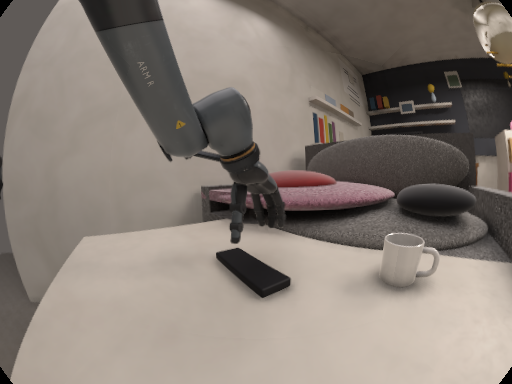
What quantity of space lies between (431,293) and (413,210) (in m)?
0.332

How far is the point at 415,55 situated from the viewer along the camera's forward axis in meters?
1.729

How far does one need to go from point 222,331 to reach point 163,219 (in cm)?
93.0

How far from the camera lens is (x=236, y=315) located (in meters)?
0.210

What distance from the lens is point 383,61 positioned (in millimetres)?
2244

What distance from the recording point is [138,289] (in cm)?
24.3

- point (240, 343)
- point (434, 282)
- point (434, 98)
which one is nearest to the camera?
point (240, 343)

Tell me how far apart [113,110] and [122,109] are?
54 millimetres

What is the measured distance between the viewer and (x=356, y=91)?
2.616 meters

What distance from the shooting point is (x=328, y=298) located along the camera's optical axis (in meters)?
0.233

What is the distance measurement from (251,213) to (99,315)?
2.509ft

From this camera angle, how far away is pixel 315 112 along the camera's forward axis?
1.805m

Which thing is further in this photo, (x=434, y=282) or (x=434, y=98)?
(x=434, y=98)

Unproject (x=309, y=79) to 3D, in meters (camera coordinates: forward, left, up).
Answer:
(1.747, -0.591, 1.243)

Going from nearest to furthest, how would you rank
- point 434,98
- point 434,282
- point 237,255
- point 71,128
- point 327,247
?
point 434,282 → point 237,255 → point 327,247 → point 71,128 → point 434,98

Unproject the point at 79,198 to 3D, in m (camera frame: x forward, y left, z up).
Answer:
(0.663, 0.918, -0.034)

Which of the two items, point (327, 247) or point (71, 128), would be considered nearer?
point (327, 247)

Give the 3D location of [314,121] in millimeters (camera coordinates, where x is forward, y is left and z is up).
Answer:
(1784, -609, 733)

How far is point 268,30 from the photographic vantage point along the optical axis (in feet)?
4.486

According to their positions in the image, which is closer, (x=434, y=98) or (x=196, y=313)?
(x=196, y=313)

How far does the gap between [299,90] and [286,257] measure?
1737 mm

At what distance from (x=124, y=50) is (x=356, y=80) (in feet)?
12.402

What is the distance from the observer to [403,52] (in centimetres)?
179.3
